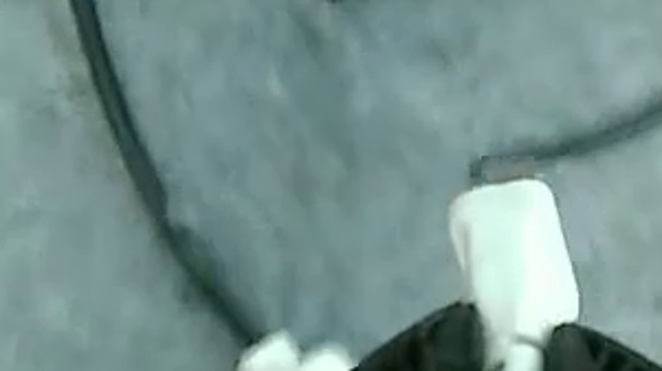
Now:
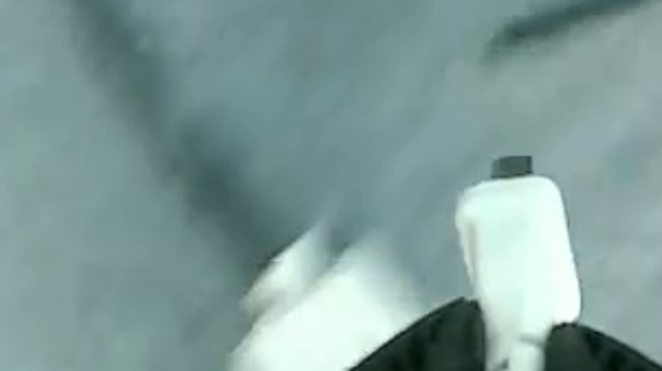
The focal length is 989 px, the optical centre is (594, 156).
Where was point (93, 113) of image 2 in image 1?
[108, 229]
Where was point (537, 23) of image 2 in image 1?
[509, 165]
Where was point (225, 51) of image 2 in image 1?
[235, 179]
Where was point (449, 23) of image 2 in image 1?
[434, 162]
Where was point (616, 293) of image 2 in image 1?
out of view
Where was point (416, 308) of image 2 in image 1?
out of view
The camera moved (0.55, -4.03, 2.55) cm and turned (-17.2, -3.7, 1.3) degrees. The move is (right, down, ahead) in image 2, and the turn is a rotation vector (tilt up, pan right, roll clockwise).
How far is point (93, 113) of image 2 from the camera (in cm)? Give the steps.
Match in image 1: (108, 229)
Lens distortion: small
With the camera's turn undone = (108, 229) rotated by (17.2, 3.7, -1.3) degrees = (174, -59)
Shift in y = -59 - 113 = -172 px
Pixels from centre = -59 - 156 = -215 px
Depth = (focal length * move down - pixels from centre * move ahead) / shift = (989 * (-4.03) - (-215) * 2.55) / (-172) = (-3985.67 - (-548.25)) / (-172) = -3437.42 / (-172) = 20.0 cm
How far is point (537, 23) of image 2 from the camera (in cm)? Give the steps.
Match in image 1: (509, 165)
Lens distortion: small
With the camera's turn undone = (509, 165) rotated by (17.2, 3.7, -1.3) degrees = (568, -139)
Shift in y = -139 - 23 = -162 px
Pixels from centre = -139 - 156 = -295 px
Depth = (focal length * move down - pixels from centre * move ahead) / shift = (989 * (-4.03) - (-295) * 2.55) / (-162) = (-3985.67 - (-752.25)) / (-162) = -3233.42 / (-162) = 20.0 cm
